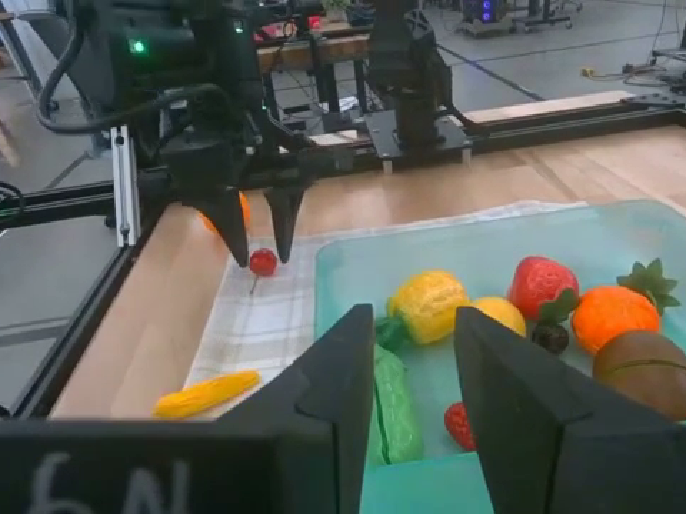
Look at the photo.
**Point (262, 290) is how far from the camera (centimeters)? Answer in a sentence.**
From the lens, point (262, 290) is about 41.8cm away.

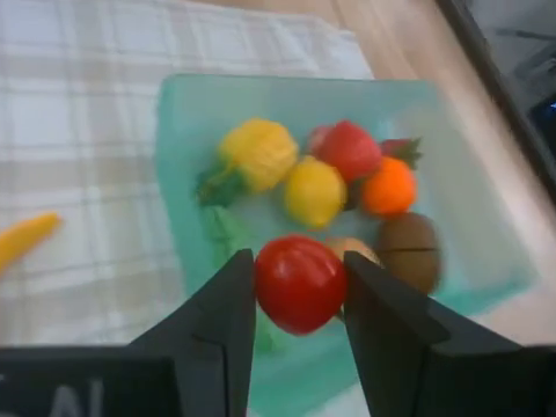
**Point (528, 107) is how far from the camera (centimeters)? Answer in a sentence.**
From the lens, point (528, 107) is about 53.7cm away.

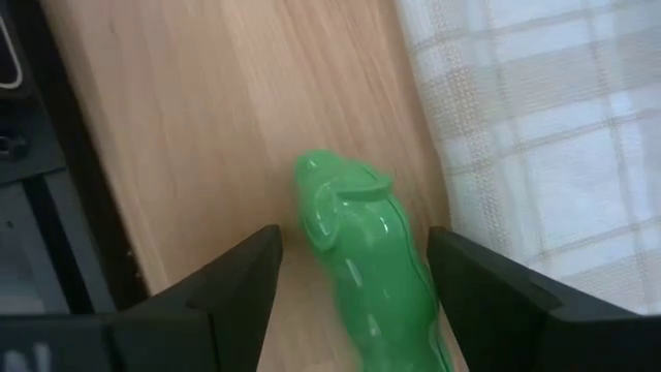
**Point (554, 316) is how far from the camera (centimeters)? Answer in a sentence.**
From the lens, point (554, 316) is about 5.5cm away.

